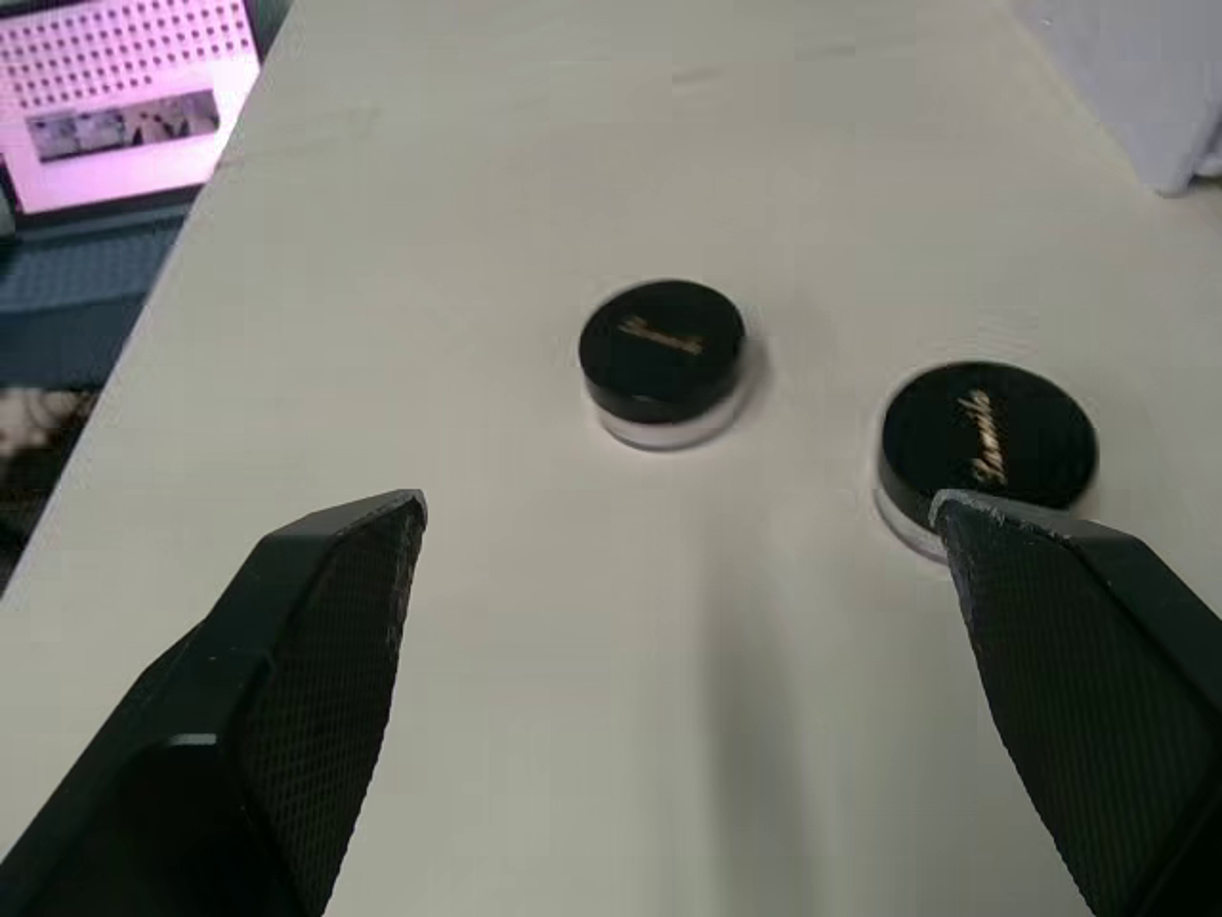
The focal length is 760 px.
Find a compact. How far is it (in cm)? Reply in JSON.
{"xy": [990, 428], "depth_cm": 19.3}
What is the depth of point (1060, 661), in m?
0.073
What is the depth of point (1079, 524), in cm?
7.9
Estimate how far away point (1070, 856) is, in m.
0.071
